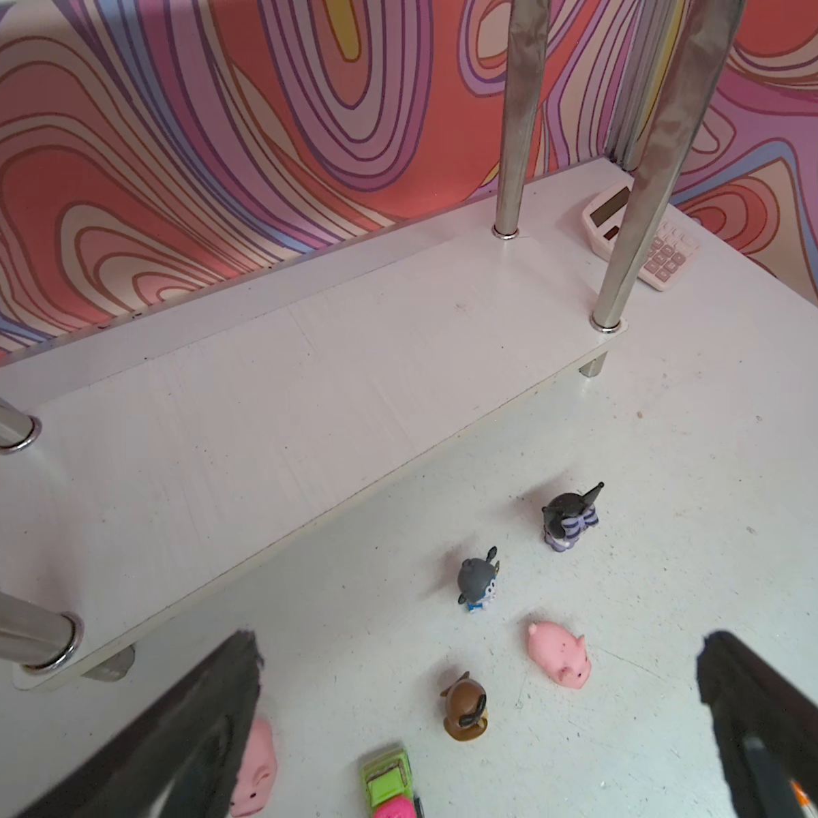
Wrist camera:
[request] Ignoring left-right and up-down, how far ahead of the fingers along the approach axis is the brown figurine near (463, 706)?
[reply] 10.9 cm.
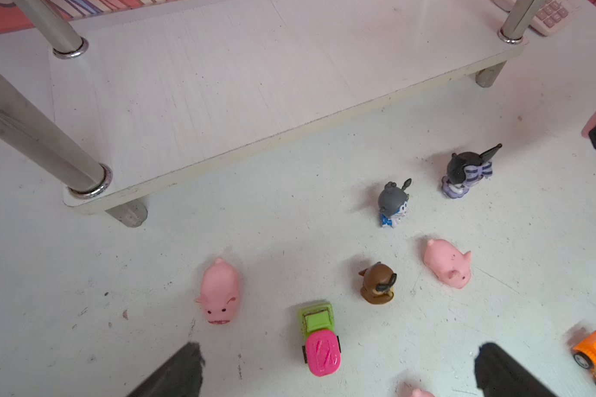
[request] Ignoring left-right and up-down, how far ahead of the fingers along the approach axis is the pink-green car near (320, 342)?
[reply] 8.8 cm.
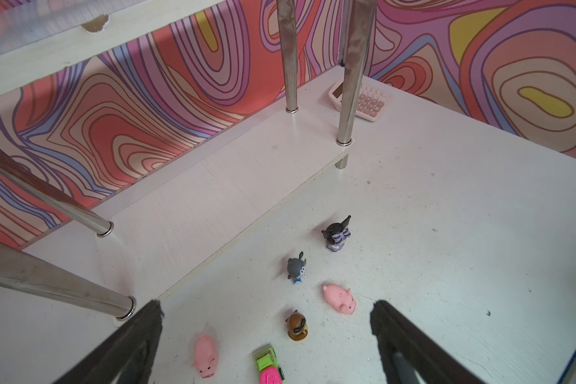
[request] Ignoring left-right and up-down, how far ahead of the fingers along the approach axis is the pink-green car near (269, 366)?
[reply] 9.1 cm.
